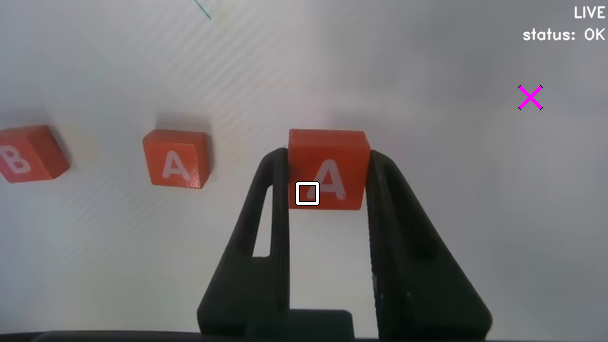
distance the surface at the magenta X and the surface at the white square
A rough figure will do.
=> 127 mm
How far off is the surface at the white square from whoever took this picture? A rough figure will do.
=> 122 mm
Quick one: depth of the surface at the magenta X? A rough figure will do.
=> 154 mm
